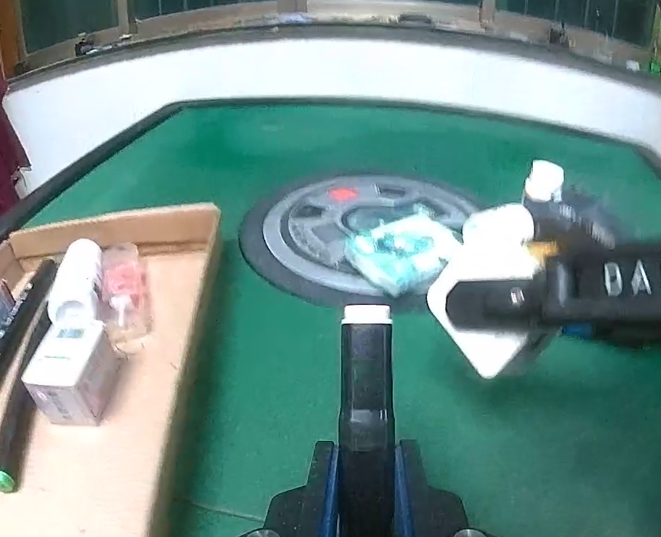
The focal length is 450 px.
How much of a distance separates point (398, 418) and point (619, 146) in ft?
2.243

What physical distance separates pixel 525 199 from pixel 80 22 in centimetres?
181.1

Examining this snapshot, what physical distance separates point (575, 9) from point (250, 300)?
1525 millimetres

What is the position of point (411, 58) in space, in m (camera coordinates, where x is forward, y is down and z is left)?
(1.257, -0.652, -0.233)

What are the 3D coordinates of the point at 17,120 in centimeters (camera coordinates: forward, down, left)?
(148.1, -68.0, 130.9)

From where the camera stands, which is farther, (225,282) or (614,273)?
(225,282)

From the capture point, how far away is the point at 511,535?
0.500 ft

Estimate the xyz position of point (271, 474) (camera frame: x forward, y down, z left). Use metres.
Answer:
(0.183, 0.090, 0.027)

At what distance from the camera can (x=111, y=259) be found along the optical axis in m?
0.299

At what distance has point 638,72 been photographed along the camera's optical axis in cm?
110.3

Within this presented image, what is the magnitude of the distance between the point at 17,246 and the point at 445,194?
39.1 cm

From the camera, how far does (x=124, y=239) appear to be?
12.65 inches

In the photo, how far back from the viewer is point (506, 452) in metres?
0.188

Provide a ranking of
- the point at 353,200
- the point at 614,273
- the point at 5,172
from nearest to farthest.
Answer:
the point at 614,273 → the point at 353,200 → the point at 5,172

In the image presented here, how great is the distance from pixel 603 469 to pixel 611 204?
358 millimetres

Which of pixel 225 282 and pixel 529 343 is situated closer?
pixel 529 343

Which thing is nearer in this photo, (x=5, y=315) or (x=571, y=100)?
(x=5, y=315)

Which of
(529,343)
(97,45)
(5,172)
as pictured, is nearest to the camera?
(529,343)

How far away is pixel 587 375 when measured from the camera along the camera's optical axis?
0.226m

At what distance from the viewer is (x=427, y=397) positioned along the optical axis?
21.8 cm

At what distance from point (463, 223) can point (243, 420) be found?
0.250m

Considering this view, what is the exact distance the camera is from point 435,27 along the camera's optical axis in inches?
46.79

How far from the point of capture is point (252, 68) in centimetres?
134.1
